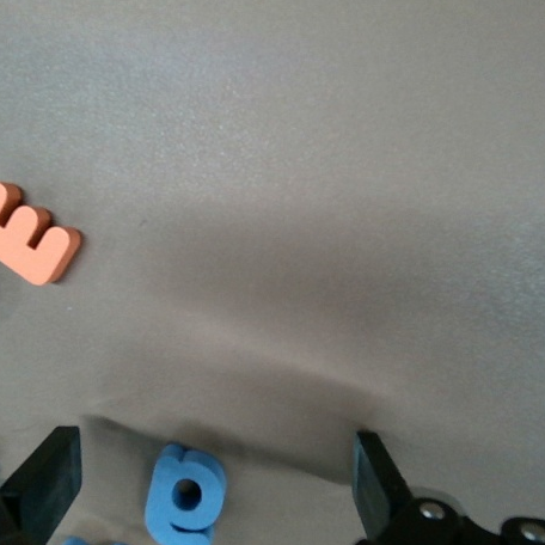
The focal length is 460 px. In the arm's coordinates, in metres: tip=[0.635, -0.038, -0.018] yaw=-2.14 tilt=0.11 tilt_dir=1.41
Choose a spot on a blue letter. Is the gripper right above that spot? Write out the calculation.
Blue letter: at (183, 497)
Where the gripper would land: (217, 452)
Gap right in the image ≈ -0.009 m
Gap up in the image ≈ -0.010 m
Image right, in the arm's axes = (cos(yaw), sin(yaw)) = (cos(-2.14), sin(-2.14)) = (-0.539, -0.842)
Image up, in the arm's axes = (-sin(yaw), cos(yaw)) = (0.842, -0.539)
Move = gap right × image right + gap up × image up = -0.009 × (-0.539, -0.842) + (-0.010) × (0.842, -0.539) = (-0.004, 0.013) m
Goal = tip + move = (0.635, -0.038) + (-0.004, 0.013) = (0.631, -0.025) m
Length of the move = √((-0.004)² + 0.013²) = 0.014 m
Lined up (within 0.02 m)? 0.014 < 0.02, so yes
